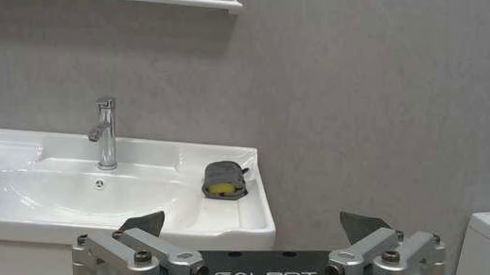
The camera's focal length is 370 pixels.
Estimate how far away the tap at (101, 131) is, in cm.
100.1
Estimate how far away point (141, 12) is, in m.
0.984
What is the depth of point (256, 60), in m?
1.021
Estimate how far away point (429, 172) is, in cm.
110.1
